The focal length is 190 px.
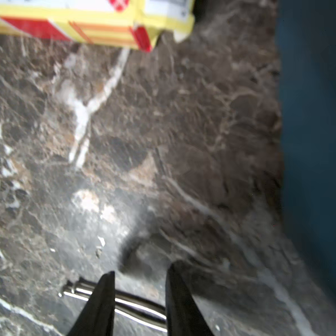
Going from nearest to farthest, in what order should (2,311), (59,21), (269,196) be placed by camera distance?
1. (59,21)
2. (269,196)
3. (2,311)

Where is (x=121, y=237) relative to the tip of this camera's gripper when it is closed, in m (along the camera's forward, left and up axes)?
(0.004, 0.011, 0.018)

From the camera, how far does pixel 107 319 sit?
7.2 cm

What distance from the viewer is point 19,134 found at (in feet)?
0.307

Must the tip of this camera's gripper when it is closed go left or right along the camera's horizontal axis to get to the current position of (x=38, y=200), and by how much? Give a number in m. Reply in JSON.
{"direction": "left", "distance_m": 0.061}

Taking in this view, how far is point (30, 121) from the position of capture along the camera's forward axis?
92 mm

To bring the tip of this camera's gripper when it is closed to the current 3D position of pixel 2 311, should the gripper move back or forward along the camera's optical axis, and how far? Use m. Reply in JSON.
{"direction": "forward", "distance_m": 0.029}

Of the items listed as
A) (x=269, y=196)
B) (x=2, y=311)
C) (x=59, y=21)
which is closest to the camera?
(x=59, y=21)

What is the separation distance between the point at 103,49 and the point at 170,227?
0.270 ft

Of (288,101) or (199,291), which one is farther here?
(199,291)

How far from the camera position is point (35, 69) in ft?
0.283

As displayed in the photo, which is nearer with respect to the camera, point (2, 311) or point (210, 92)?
point (210, 92)

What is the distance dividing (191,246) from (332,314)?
61 millimetres

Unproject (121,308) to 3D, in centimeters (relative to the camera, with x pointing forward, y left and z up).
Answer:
(10.5, 2.8, -7.6)

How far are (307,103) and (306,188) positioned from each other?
0.028 meters

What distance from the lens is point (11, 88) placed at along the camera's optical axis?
90 millimetres

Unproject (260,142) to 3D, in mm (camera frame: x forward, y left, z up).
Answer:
(80, -35, 9)

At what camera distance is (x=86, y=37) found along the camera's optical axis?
0.241 feet

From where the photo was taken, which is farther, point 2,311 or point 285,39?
point 2,311

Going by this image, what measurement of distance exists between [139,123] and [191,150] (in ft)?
0.084

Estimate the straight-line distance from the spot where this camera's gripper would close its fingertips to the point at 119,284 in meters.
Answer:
0.018

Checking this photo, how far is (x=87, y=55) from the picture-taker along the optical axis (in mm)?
82

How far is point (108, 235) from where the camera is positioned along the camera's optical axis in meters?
0.097

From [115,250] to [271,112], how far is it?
0.305 feet

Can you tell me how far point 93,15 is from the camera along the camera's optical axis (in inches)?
2.41

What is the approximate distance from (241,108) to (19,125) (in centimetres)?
11.1

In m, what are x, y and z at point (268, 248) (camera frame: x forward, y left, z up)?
(0.088, -0.042, -0.032)
